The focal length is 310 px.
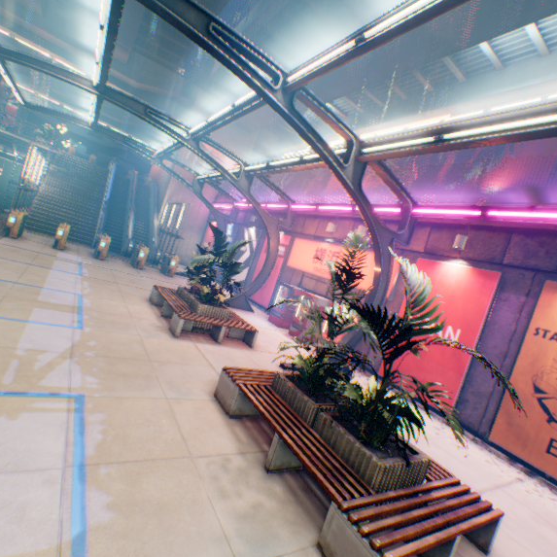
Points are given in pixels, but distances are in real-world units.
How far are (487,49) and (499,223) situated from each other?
36.8ft

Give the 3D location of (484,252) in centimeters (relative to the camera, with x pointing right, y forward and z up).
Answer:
(612, 947, 80)

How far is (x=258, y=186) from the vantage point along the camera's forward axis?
3432 cm

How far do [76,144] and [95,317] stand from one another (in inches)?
3291

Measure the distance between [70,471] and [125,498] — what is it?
0.69 m

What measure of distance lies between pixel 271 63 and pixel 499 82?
14.3 m

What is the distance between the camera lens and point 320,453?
424cm

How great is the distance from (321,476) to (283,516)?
67 centimetres

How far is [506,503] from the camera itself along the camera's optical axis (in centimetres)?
594

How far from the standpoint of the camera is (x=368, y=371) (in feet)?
38.3

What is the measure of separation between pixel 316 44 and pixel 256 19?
4.58m

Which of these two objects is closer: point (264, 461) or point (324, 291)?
point (264, 461)

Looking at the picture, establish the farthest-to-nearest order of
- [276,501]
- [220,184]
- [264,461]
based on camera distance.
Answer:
[220,184] > [264,461] > [276,501]

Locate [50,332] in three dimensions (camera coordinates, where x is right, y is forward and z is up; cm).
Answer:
(-477, 636, -113)

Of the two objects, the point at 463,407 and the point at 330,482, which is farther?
the point at 463,407

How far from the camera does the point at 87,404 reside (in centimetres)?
453

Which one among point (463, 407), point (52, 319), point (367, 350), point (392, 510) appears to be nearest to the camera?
point (392, 510)

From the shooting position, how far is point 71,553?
2604 millimetres

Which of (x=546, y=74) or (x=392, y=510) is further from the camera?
(x=546, y=74)

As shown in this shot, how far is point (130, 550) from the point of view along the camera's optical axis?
2797mm

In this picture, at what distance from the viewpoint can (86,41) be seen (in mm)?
21775

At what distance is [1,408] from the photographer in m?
3.88

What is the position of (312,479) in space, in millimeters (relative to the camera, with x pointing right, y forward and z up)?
(492, 4655, -2949)
